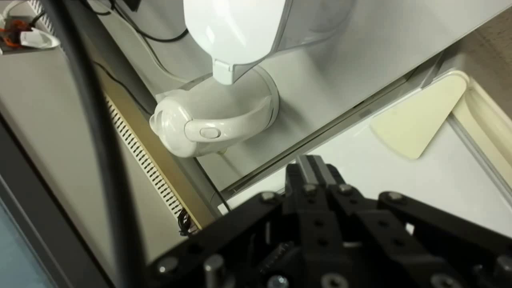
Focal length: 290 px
lens-to-white kettle distance:
50cm
the white kettle - width:
13cm
